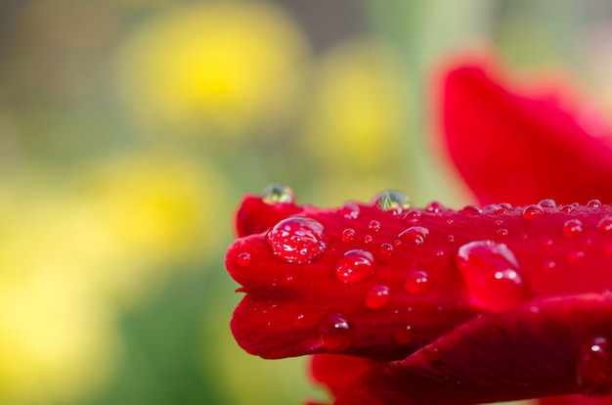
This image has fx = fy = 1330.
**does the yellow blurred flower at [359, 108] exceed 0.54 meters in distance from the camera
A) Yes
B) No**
B

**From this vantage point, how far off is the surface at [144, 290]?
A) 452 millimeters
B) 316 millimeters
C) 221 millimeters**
B

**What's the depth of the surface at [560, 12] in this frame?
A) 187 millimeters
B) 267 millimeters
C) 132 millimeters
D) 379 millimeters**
D

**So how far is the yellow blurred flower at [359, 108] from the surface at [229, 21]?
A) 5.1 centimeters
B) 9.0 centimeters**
A

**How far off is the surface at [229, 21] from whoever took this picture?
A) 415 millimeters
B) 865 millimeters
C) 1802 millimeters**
A

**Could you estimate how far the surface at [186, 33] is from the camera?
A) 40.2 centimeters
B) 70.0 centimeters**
A

